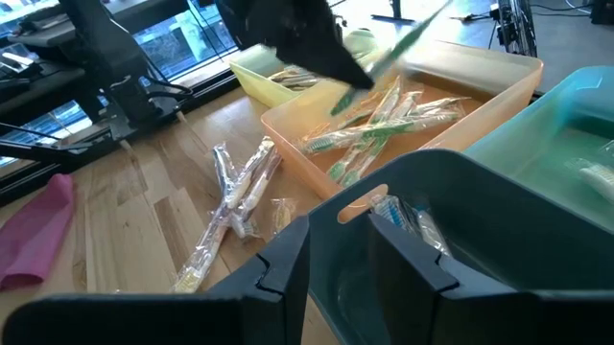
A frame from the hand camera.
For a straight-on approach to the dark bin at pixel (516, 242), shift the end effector 12.6 centimeters right and 6.2 centimeters down.
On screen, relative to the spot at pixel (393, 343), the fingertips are higher.
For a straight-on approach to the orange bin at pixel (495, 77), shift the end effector 20.2 centimeters right and 3.3 centimeters up.
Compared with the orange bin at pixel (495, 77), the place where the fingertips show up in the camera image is lower.
